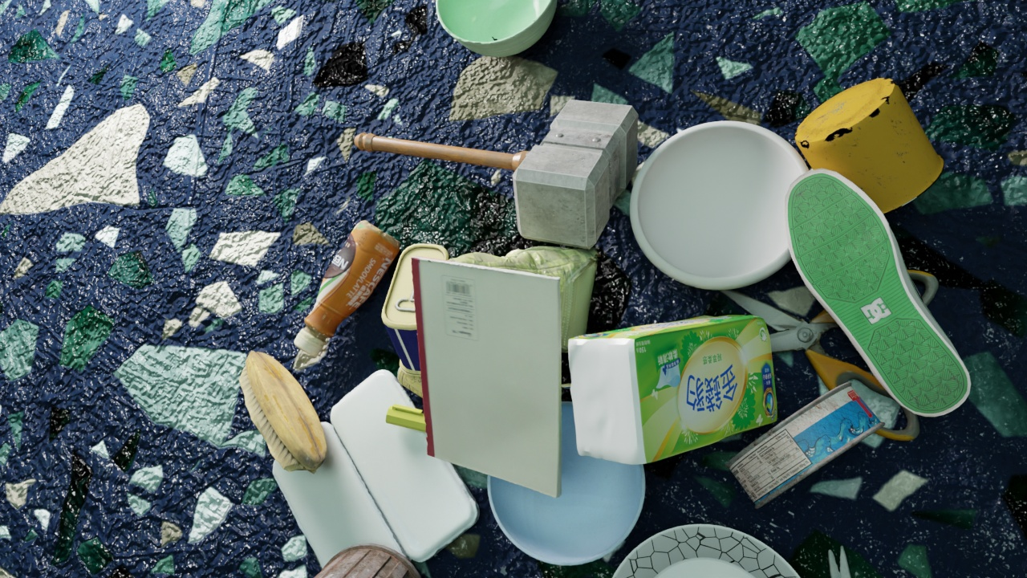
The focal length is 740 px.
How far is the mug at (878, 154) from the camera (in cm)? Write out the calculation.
Edges: (835, 94), (902, 206)
True size: about 12.4 cm
Apparent size = sqrt((902 - 835)^2 + (206 - 94)^2) = 131 px
Depth = focal length * true size / apparent size = 740 * 12.4 / 131 = 70.0 cm
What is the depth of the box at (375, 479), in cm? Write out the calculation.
Edges: (332, 406), (429, 557)
True size: about 19.7 cm
Apparent size = sqrt((429 - 332)^2 + (557 - 406)^2) = 179 px
Depth = focal length * true size / apparent size = 740 * 19.7 / 179 = 81.4 cm
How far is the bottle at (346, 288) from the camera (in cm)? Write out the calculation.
Edges: (383, 230), (301, 350)
True size: about 17.1 cm
Apparent size = sqrt((383 - 301)^2 + (350 - 230)^2) = 145 px
Depth = focal length * true size / apparent size = 740 * 17.1 / 145 = 87.3 cm
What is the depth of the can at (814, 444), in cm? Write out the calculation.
Edges: (741, 485), (864, 403)
True size: about 12.9 cm
Apparent size = sqrt((864 - 741)^2 + (485 - 403)^2) = 148 px
Depth = focal length * true size / apparent size = 740 * 12.9 / 148 = 64.5 cm
